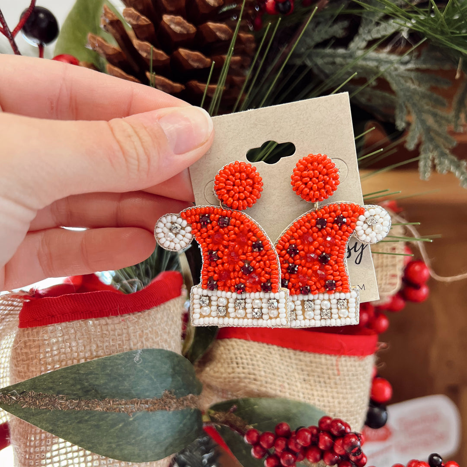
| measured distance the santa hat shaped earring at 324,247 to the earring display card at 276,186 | 0.026 m |
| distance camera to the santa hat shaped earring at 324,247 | 0.210 m |
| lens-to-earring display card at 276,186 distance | 0.213 m |
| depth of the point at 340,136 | 0.208 m |
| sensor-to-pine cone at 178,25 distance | 0.214 m |
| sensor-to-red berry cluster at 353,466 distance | 0.213 m |
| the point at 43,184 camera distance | 0.195 m |
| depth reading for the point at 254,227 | 0.210 m |
